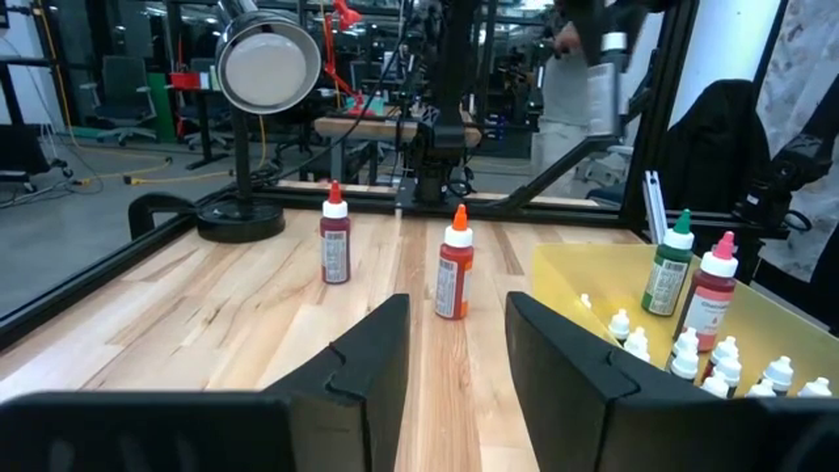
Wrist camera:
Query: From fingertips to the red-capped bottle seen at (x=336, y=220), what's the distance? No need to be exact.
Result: Looks like 0.39 m.
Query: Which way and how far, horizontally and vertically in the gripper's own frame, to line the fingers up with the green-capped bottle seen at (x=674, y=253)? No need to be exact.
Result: The sideways and vertical offset from the gripper's axis to the green-capped bottle seen at (x=674, y=253) is 0.26 m right and 0.11 m down.
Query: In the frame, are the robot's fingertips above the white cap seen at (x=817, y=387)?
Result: Yes.
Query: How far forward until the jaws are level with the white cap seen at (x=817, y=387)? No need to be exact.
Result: Close to 0.16 m.
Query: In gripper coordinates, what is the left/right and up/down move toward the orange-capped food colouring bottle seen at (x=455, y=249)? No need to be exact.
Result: The gripper should go 0.02 m right and 0.10 m down.
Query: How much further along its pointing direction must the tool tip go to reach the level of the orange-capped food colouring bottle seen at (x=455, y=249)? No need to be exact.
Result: Around 0.30 m forward.
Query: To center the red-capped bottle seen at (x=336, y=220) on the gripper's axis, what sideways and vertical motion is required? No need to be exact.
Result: The in-plane displacement from the gripper axis to the red-capped bottle seen at (x=336, y=220) amounts to 0.11 m left and 0.09 m down.
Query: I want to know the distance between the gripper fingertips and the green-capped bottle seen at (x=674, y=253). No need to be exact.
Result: 0.43 m.
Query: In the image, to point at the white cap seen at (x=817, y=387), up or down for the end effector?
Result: The gripper should go down.
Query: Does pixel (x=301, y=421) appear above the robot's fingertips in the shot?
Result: No.
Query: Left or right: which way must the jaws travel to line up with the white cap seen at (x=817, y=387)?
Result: Right for the white cap seen at (x=817, y=387).
